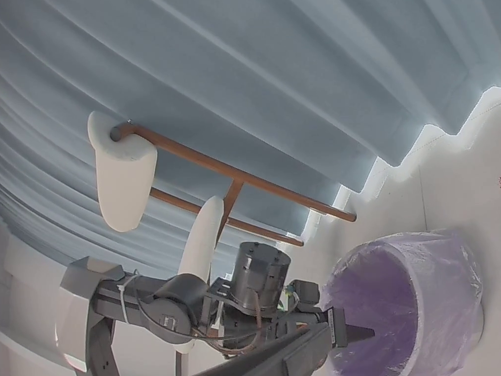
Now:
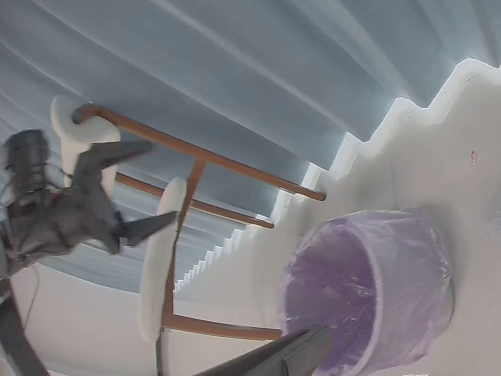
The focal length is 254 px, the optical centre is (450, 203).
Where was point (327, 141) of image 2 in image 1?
[358, 165]
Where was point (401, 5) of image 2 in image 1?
[431, 38]
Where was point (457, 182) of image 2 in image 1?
[486, 207]
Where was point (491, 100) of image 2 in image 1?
out of view
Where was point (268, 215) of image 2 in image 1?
[299, 234]
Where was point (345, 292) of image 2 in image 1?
[381, 310]
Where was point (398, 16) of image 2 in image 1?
[429, 48]
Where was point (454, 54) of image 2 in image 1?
[481, 82]
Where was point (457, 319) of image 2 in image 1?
[486, 338]
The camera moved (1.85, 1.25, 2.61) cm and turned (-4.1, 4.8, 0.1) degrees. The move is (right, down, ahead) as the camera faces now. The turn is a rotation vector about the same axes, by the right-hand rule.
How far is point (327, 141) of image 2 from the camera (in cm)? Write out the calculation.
Match in image 1: (358, 165)
Lens distortion: too large to triangulate
Estimated depth: about 74.0 cm
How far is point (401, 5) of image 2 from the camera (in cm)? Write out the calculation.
Match in image 1: (431, 38)
Lens distortion: too large to triangulate
Estimated depth: about 45.4 cm
